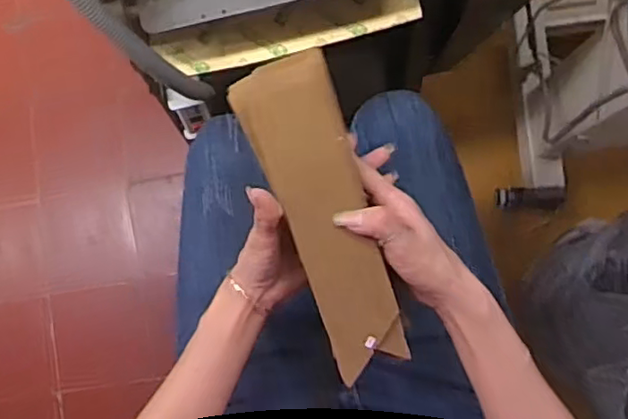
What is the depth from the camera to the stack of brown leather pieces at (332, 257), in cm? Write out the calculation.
Edges: (278, 58), (400, 358)
Real size parallel to the image plane: about 24.4 cm
Size in the image = sqrt((400 - 278)^2 + (358 - 58)^2) = 324 px
Focal length: about 620 px
Distance = focal length * real size / size in the image = 620 * 24.4 / 324 = 46.7 cm
